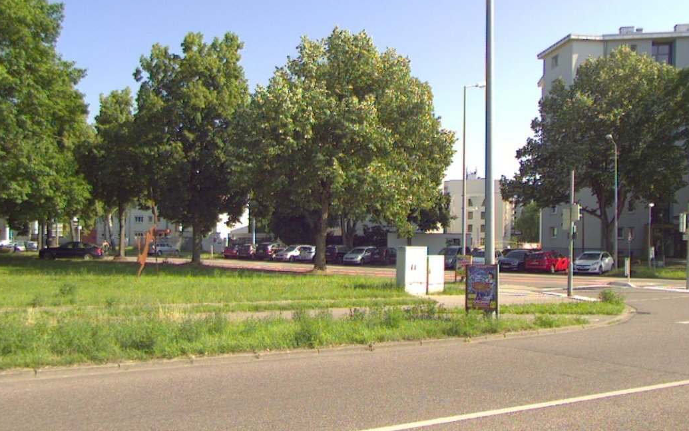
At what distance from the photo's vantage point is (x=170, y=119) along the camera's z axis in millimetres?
37044

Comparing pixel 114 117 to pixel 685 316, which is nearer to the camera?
pixel 685 316

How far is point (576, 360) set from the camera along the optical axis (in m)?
9.05

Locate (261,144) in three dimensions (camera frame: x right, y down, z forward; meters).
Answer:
(-3.81, -3.08, 29.69)

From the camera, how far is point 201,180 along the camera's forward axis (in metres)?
37.8

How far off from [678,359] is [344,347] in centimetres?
459

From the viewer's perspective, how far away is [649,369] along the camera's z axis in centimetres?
846

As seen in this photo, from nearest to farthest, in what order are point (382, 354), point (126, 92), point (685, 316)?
point (382, 354)
point (685, 316)
point (126, 92)

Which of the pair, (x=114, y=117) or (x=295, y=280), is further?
(x=114, y=117)

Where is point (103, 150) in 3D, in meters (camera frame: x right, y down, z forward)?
(-16.35, -4.25, 43.43)

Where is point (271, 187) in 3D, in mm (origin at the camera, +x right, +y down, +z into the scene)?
(-4067, -1460, 35738)

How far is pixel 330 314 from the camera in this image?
13.5 m

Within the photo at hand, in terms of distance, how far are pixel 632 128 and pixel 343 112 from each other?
33.6m

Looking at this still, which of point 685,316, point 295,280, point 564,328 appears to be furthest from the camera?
point 295,280

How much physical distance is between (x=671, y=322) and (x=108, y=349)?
11.2 metres

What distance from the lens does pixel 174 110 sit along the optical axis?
138ft

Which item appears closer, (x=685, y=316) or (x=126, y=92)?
(x=685, y=316)

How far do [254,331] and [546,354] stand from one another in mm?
4407

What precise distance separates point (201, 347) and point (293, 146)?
2230 cm

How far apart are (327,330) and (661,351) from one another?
4925mm

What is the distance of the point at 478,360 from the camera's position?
8.95 metres

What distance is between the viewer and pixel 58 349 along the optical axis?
330 inches

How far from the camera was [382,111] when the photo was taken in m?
32.7
